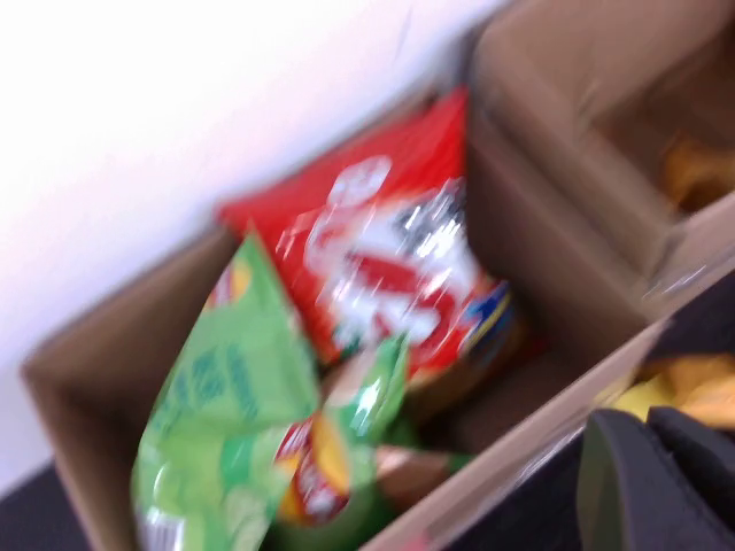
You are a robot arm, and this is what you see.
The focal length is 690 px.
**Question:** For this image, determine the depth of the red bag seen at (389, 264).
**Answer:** about 41.8 cm

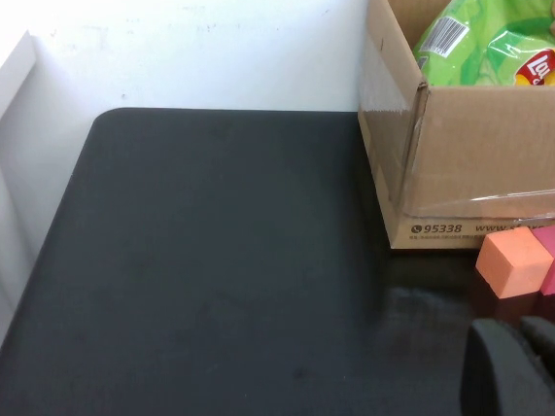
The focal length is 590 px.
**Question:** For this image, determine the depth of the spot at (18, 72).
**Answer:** about 55.9 cm

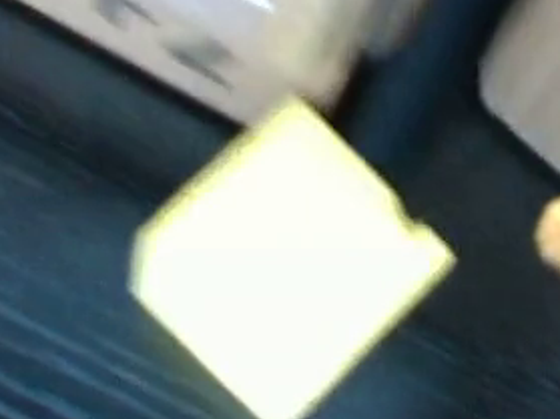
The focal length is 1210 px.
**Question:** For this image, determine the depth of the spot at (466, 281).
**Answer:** about 25.8 cm

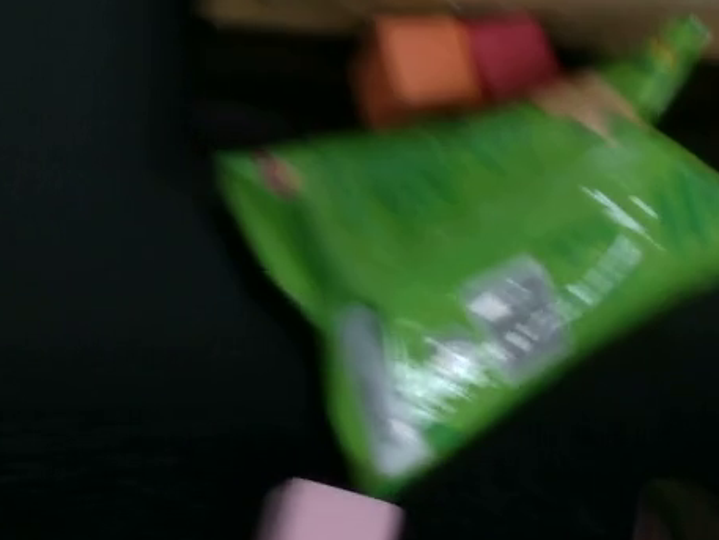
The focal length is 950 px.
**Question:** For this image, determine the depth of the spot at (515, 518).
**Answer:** about 36.8 cm

